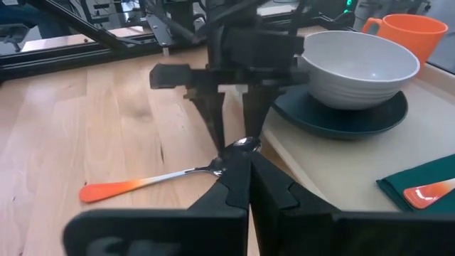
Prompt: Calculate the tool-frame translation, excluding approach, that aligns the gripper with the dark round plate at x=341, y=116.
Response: It's 14.8cm right and 4.3cm down.

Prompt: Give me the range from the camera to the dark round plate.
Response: It's about 31.6cm away.

